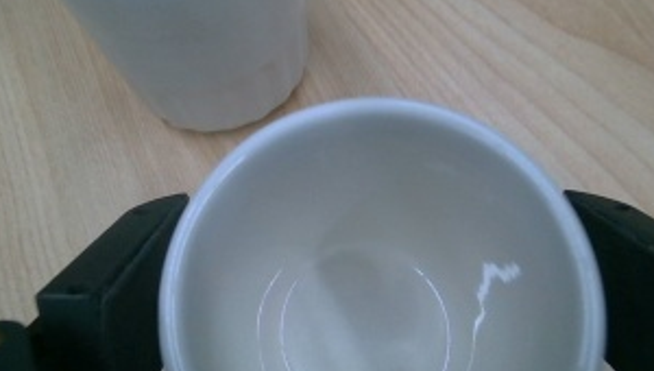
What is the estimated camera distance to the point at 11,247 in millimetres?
145

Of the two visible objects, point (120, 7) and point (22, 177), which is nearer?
point (120, 7)

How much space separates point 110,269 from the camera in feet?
0.214

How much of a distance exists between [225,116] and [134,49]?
36mm

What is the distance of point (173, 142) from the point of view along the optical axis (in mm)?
156

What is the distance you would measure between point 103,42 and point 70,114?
5.9cm

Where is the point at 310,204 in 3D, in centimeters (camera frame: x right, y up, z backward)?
(-0.3, -0.4, -9.6)

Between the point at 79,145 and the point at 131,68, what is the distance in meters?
0.051

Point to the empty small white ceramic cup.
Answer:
[378, 278]

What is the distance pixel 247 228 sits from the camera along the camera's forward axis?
8.7 cm

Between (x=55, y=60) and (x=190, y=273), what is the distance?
0.470 ft

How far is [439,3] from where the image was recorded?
0.174 metres

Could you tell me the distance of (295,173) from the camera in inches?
3.45

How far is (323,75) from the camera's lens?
0.540 ft

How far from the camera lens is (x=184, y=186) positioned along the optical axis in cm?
15.0

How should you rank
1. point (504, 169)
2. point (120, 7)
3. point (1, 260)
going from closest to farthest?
point (504, 169)
point (120, 7)
point (1, 260)

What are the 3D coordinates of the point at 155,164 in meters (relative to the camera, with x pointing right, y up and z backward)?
(-0.055, 0.007, -0.153)

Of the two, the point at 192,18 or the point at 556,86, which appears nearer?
the point at 192,18
